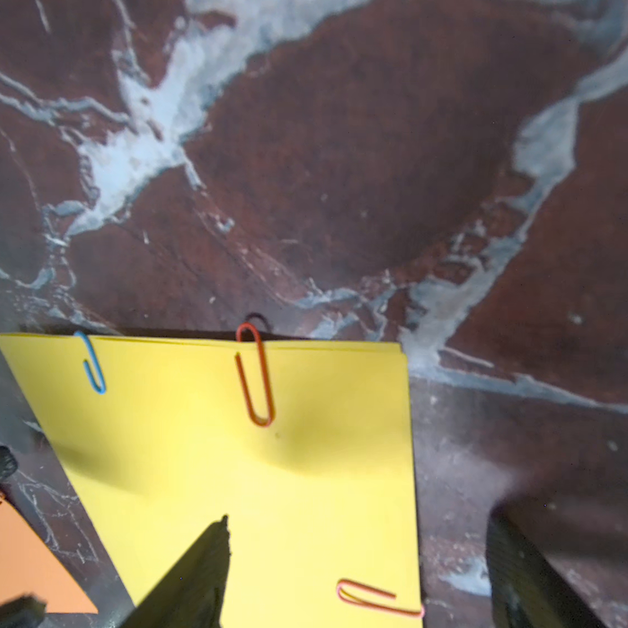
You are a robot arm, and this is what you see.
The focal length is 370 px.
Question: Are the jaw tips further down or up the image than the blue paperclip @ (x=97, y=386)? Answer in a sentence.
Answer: In the image, the jaw tips appear further down.

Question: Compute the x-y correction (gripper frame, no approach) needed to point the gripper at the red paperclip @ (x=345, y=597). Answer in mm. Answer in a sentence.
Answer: In the tool frame, pointing the fingers straight at the red paperclip @ (x=345, y=597) calls for a shift of 4 mm left and 46 mm down.

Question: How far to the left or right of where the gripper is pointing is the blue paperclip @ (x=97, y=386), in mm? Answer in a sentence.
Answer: With respect to the gripper tips, the lateral displacement of the blue paperclip @ (x=97, y=386) is 91 mm left.

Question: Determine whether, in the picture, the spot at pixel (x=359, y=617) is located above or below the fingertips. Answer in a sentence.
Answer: In the picture, the spot at pixel (x=359, y=617) is below the fingertips.

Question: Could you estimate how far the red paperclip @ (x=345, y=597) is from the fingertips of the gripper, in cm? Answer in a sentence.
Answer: From the fingertips, the distance to the red paperclip @ (x=345, y=597) comes to 4.8 cm.

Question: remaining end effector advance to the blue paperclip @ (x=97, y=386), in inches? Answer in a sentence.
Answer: Along where the gripper points, the separation between its tips and the blue paperclip @ (x=97, y=386) is 1.7 in.

